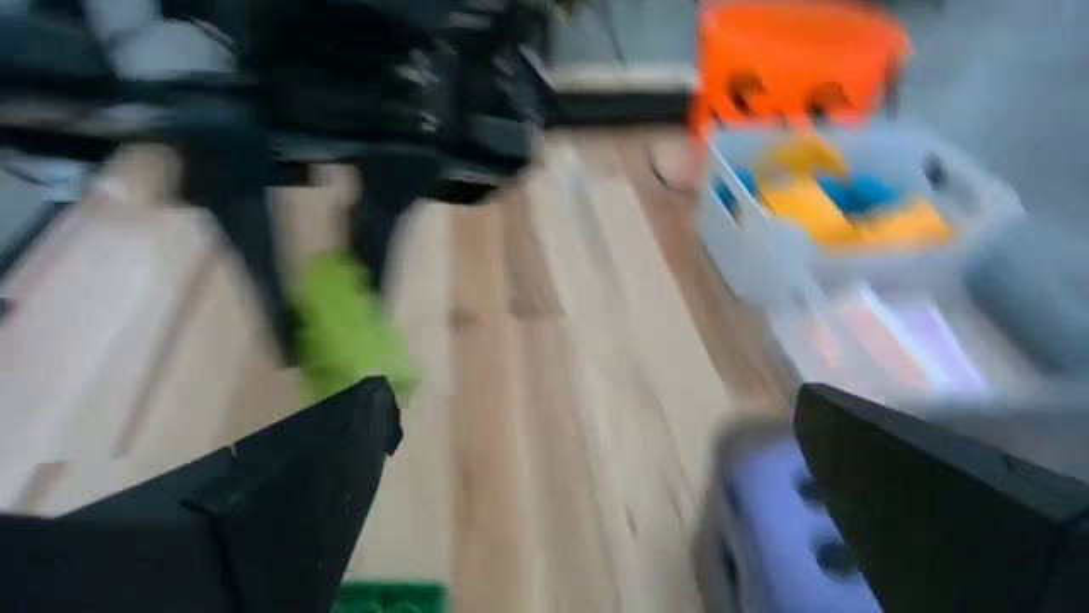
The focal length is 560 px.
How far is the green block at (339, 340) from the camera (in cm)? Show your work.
Actual size ~ 3.2 cm
Opposite edges: (299, 360), (387, 318)
Apparent size = sqrt((387 - 299)**2 + (360 - 318)**2) = 98 px
Depth = focal length * actual size / apparent size = 560 * 3.2 / 98 = 18.3 cm
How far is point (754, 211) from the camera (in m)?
0.371
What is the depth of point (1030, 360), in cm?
38.0
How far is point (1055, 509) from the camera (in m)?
0.060
